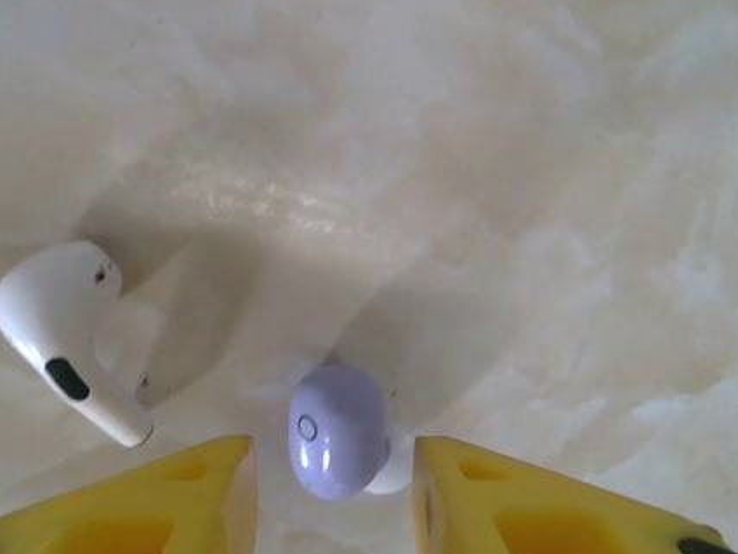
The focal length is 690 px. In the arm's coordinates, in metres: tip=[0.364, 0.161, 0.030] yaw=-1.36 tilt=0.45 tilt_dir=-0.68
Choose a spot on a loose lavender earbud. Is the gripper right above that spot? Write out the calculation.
Loose lavender earbud: at (337, 431)
Going straight down, the gripper lands at: (305, 427)
Offset right in the picture ≈ 0.004 m
Offset up in the picture ≈ 0.000 m
Picture right, in the arm's axes = (cos(yaw), sin(yaw)) = (cos(-1.36), sin(-1.36)) = (0.209, -0.978)
Picture up, in the arm's axes = (-sin(yaw), cos(yaw)) = (0.978, 0.209)
Move = offset right × picture right + offset up × picture up = 0.004 × (0.209, -0.978) + 0.000 × (0.978, 0.209) = (0.001, -0.004) m
New position = tip + move = (0.364, 0.161) + (0.001, -0.004) = (0.365, 0.157) m
Length of the move = √(0.001² + (-0.004)²) = 0.004 m
Lined up (within 0.02 m)? 0.004 < 0.02, so yes
